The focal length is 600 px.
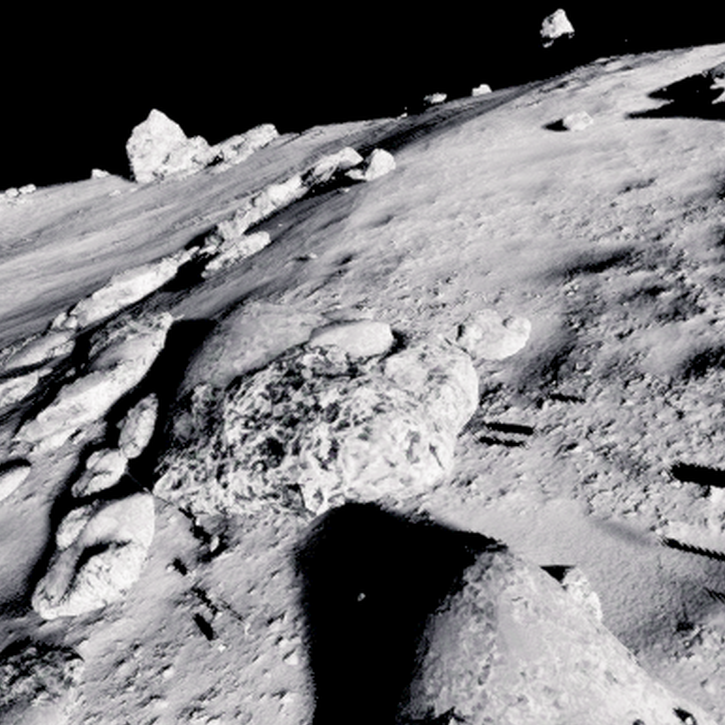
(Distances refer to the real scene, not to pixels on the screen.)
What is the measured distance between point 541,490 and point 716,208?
497cm

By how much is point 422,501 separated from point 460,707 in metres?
1.74

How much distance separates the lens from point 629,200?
786cm

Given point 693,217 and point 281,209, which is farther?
point 281,209

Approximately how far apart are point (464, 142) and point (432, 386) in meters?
9.24

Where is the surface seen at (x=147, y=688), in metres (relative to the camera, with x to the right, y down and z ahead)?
(-1.23, 1.86, 3.25)

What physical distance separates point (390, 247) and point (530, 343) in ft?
8.91

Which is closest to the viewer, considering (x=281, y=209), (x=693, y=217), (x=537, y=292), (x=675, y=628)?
(x=675, y=628)

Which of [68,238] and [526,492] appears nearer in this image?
[526,492]

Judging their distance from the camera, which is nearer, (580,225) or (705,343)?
(705,343)

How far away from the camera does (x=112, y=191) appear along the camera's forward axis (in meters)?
30.9

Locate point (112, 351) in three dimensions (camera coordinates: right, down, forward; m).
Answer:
(-2.75, -0.12, 6.44)

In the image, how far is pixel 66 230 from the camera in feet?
81.3

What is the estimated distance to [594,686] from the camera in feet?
8.00

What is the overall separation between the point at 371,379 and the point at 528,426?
141cm

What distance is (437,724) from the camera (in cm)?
245

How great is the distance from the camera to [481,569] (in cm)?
297

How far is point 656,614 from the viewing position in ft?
10.1

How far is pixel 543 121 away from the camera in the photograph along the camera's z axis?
1186cm

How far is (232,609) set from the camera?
3.66 m

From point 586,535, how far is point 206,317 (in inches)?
212

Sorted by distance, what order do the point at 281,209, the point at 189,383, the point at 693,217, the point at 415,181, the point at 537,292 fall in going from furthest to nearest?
the point at 281,209
the point at 415,181
the point at 693,217
the point at 537,292
the point at 189,383

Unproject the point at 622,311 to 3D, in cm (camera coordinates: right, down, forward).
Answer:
(235, -45, 572)
